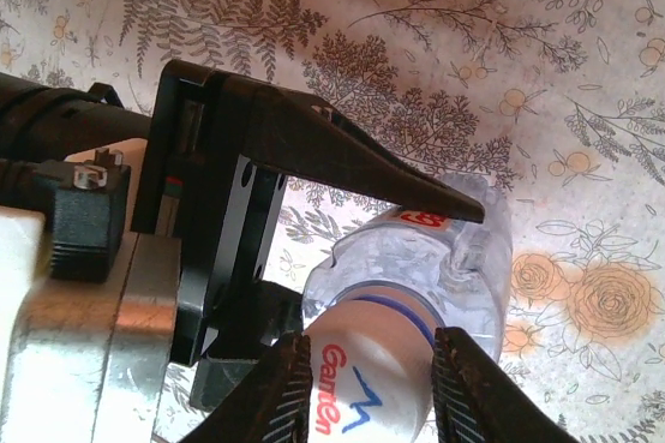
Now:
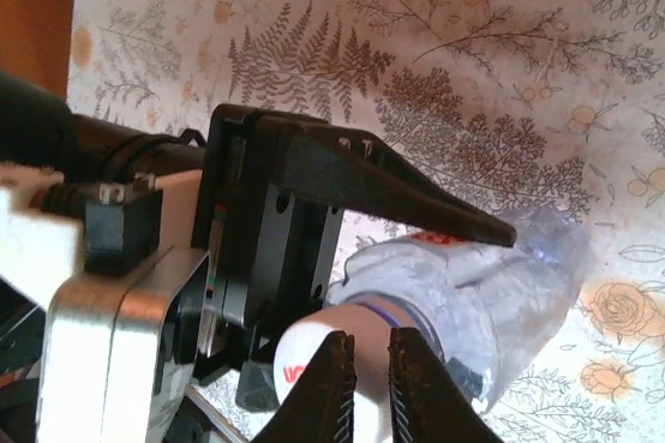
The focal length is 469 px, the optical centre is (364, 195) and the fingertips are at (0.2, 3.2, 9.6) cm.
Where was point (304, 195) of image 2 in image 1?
[281, 168]
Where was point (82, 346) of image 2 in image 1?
[64, 379]
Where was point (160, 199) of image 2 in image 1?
[129, 179]
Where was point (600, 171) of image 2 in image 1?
[526, 151]
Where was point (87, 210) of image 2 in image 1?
[57, 199]
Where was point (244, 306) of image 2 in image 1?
[204, 293]
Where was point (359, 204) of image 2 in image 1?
[340, 180]
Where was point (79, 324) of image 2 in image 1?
[62, 349]
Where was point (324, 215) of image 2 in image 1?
[273, 187]
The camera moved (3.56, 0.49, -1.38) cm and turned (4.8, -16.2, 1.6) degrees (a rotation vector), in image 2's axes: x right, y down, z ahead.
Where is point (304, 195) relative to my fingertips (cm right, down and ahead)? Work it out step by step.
In image 1: (281, 168)
Lens distortion: small
With the camera's turn undone = (281, 168) rotated by (-4.8, 16.2, -1.6) degrees = (415, 208)
Shift in x = 415 - 304 = 111 px
Pixels from centre = 415 - 364 = 51 px
Depth = (focal length * move right - pixels from centre * move ahead) / shift = (469 * 3.56 - 51 * (-1.38)) / 111 = (1669.64 - (-70.38)) / 111 = 1740.02 / 111 = 15.7 cm
Right of the camera = (x - centre x) * depth / focal length = (304 - 364) * 15.7 / 469 = -2.0 cm
Down from the camera = (y - centre y) * depth / focal length = (195 - 195) * 15.7 / 469 = 0.0 cm
Offset = (right, down, depth) - fingertips = (-2.0, 0.0, 15.7) - (0.2, 3.2, 9.6) = (-2.2, -3.2, 6.1) cm
Between the fingers? no
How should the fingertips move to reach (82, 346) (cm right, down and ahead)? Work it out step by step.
In image 1: (64, 379)
Lens distortion: small
With the camera's turn undone = (64, 379) rotated by (-4.8, 16.2, -1.6) degrees = (224, 406)
Shift in x = 224 - 82 = 142 px
Pixels from centre = 224 - 364 = -140 px
Depth = (focal length * move right - pixels from centre * move ahead) / shift = (469 * 3.56 - (-140) * (-1.38)) / 142 = (1669.64 - 193.2) / 142 = 1476.44 / 142 = 10.4 cm
Right of the camera = (x - centre x) * depth / focal length = (82 - 364) * 10.4 / 469 = -6.3 cm
Down from the camera = (y - centre y) * depth / focal length = (346 - 195) * 10.4 / 469 = 3.3 cm
Offset = (right, down, depth) - fingertips = (-6.3, 3.3, 10.4) - (0.2, 3.2, 9.6) = (-6.5, 0.1, 0.8) cm
Between the fingers? no
